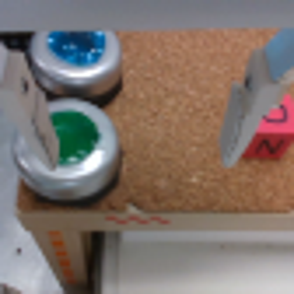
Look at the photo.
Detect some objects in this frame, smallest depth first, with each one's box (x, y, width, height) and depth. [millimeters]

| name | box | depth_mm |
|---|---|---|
| silver round tin | [14, 98, 105, 102] | 231 |
| pink letter block | [242, 94, 52, 64] | 255 |
| silver round tin | [28, 32, 94, 66] | 265 |

